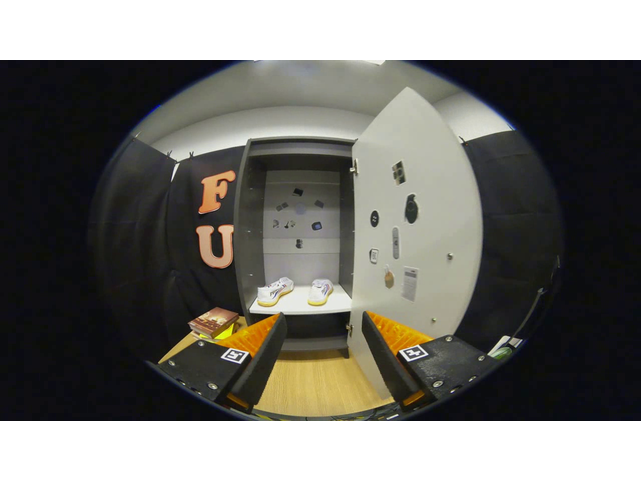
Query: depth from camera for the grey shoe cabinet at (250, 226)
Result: 51.2 cm
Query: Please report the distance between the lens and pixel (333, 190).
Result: 74.8 cm
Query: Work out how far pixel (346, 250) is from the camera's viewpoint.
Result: 64.8 cm
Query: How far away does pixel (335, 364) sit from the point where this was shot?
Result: 49.1 cm
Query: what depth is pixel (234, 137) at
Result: 85.4 cm
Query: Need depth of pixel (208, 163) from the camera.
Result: 82.7 cm
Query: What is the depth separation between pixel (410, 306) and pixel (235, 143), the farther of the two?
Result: 64.9 cm
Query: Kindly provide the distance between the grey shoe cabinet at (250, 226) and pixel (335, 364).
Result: 68.5 cm
